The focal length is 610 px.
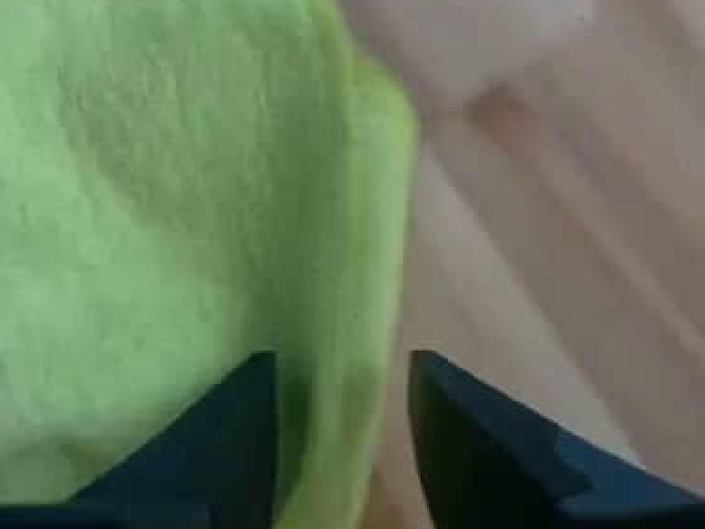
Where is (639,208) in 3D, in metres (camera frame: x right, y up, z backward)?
(0.056, 0.011, -0.126)

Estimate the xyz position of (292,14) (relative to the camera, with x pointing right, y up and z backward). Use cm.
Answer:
(-1.2, 4.8, -11.7)

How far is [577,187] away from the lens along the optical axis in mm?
128

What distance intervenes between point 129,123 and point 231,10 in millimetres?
30

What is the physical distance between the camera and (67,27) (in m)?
0.117

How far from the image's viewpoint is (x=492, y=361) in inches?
4.97

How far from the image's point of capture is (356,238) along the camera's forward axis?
114 millimetres

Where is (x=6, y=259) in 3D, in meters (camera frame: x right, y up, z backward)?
(-0.068, 0.001, -0.114)

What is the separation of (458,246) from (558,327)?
0.083 ft

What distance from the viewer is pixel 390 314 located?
0.389 feet

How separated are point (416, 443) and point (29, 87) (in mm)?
100

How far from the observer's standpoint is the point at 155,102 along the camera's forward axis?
0.386 ft

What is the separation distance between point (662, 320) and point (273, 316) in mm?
75

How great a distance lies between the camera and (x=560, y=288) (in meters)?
0.126

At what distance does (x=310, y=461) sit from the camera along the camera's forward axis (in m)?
0.114

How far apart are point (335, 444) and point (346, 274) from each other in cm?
3.2

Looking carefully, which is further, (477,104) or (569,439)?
(477,104)

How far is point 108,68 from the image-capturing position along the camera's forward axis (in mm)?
117

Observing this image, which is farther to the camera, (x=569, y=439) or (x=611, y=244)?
(x=611, y=244)
